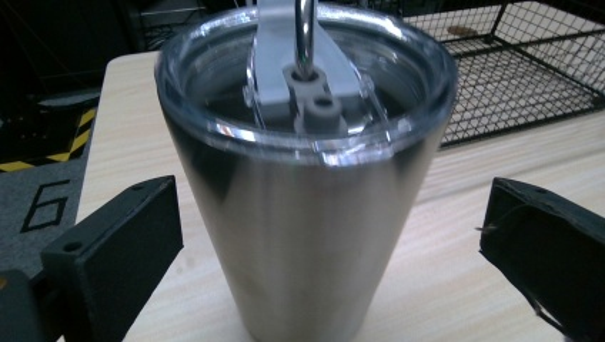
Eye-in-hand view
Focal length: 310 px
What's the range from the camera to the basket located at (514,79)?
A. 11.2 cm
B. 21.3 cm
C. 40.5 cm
C.
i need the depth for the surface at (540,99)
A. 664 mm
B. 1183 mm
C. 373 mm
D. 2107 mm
C.
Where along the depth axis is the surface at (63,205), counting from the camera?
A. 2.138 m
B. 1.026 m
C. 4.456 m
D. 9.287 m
B.
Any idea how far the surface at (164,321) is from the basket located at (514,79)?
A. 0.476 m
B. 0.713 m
A.
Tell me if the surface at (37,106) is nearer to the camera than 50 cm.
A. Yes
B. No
B.
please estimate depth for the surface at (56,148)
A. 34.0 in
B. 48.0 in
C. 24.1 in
B.
